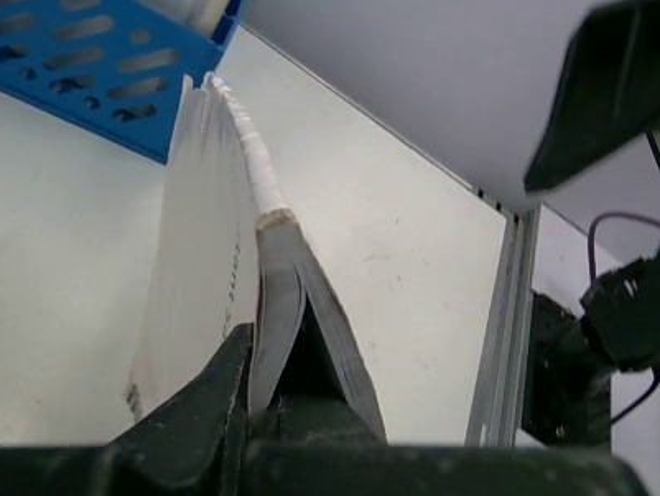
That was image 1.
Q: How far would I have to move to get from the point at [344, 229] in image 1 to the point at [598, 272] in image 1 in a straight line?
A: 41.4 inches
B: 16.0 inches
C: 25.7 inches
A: B
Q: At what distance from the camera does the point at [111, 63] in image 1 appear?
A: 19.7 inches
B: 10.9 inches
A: A
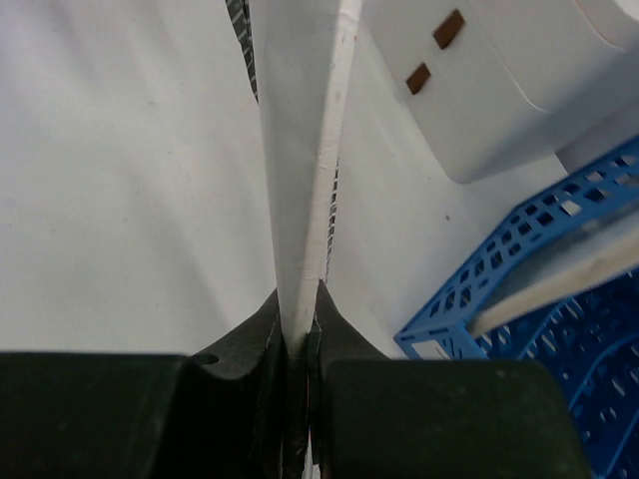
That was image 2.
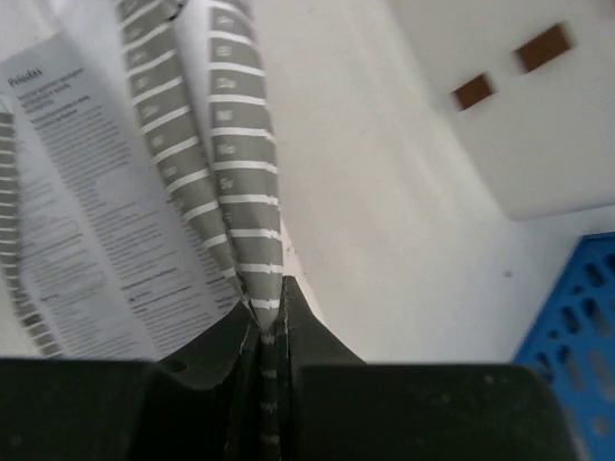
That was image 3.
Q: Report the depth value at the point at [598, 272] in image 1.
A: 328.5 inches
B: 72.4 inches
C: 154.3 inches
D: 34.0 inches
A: D
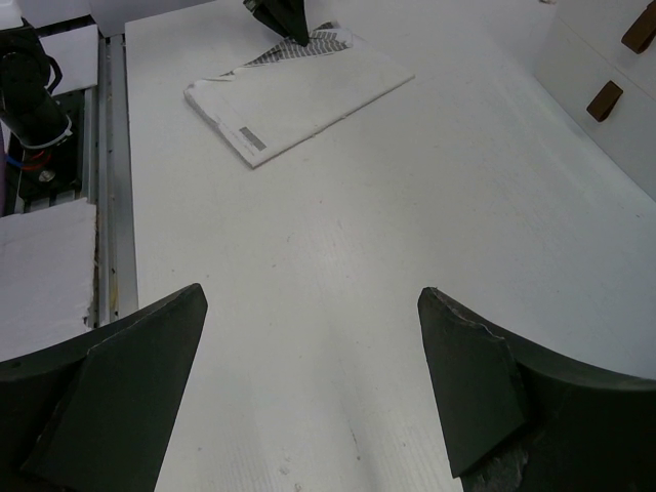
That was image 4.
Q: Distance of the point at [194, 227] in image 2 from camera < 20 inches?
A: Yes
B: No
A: A
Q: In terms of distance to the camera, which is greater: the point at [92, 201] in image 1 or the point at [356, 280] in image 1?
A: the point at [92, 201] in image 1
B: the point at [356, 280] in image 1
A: B
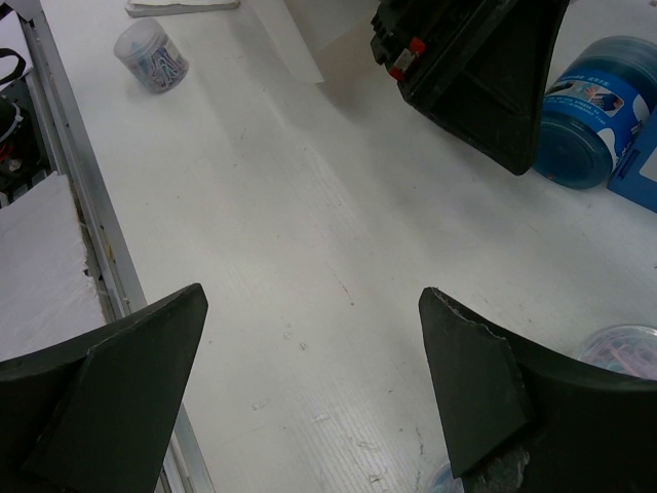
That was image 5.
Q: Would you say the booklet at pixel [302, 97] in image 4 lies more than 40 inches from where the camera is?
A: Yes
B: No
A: B
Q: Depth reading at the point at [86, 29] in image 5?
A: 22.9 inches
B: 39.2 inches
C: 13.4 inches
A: A
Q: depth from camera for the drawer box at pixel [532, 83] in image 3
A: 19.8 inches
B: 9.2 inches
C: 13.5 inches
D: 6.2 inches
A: C
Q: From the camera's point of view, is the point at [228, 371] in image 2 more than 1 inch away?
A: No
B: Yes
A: B
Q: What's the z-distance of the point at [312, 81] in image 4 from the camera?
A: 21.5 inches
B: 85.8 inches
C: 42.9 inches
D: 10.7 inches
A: A
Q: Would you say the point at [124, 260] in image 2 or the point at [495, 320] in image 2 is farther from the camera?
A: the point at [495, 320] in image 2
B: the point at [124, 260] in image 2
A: B
